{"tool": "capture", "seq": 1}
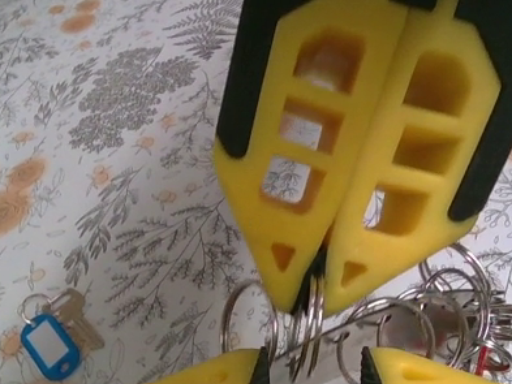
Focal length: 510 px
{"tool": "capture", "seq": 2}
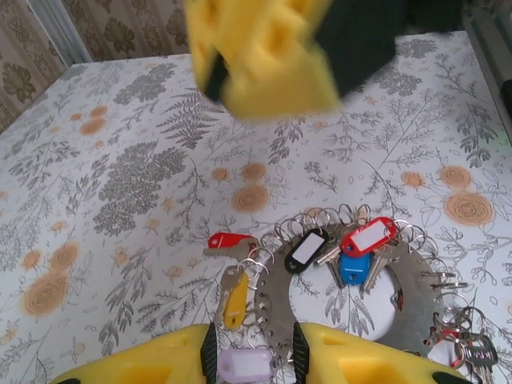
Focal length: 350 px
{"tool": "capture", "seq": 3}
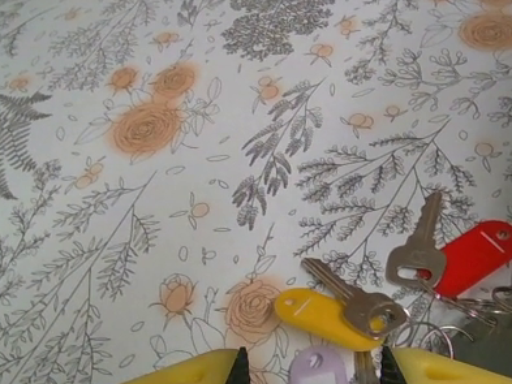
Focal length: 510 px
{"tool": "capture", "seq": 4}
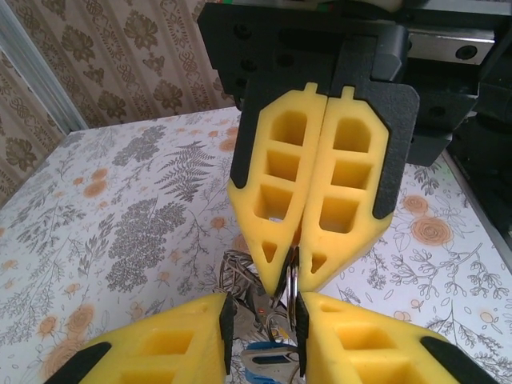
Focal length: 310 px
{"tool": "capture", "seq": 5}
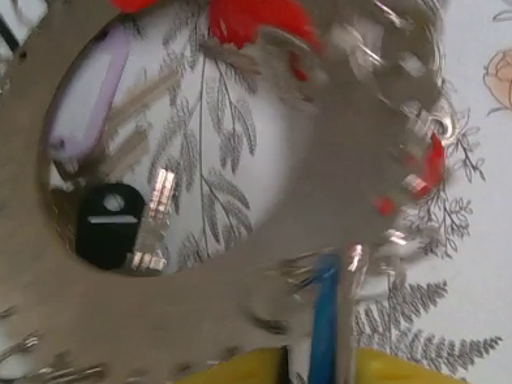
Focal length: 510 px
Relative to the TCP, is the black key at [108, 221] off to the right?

no

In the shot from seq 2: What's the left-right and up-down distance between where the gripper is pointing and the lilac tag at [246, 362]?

left: 0.4cm, then down: 13.8cm

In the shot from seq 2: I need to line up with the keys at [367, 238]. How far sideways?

right: 9.8cm

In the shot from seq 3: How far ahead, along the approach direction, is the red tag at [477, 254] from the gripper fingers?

11.4cm

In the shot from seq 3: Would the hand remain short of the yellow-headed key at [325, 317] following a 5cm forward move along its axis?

yes

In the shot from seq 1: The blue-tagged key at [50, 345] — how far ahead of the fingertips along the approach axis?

15.7cm

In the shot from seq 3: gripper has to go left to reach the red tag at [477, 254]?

no

